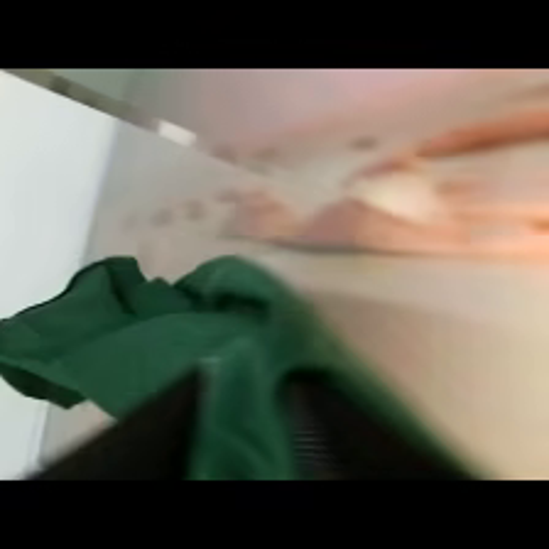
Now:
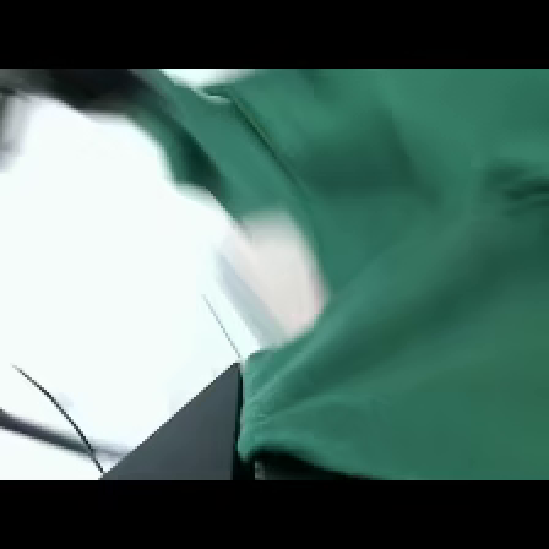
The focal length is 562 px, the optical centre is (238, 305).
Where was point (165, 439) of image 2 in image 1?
on the gripper
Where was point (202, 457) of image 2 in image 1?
on the gripper
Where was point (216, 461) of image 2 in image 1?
on the gripper
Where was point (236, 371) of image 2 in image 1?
on the gripper
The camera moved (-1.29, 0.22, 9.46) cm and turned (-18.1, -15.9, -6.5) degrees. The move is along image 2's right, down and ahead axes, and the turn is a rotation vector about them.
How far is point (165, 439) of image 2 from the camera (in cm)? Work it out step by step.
In image 1: it moves with the camera, so can't triangulate
Depth by eye ≈ 11.7 cm
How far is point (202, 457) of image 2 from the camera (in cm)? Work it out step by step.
In image 1: it moves with the camera, so can't triangulate
Depth by eye ≈ 10.8 cm
